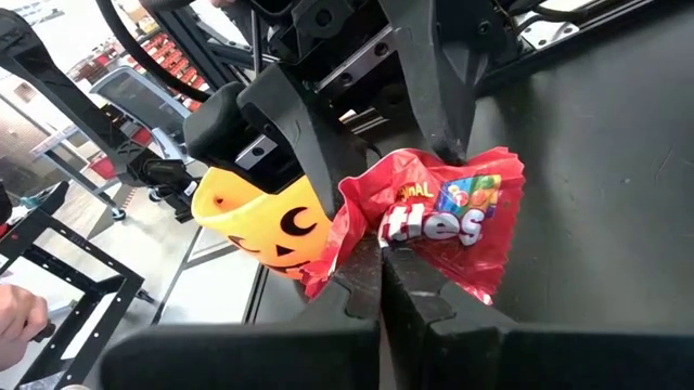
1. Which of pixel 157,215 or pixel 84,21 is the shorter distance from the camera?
pixel 157,215
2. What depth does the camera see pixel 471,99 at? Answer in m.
~0.12 metres
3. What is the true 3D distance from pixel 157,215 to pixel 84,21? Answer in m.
~2.33 metres
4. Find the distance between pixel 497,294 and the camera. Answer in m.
~0.27 metres
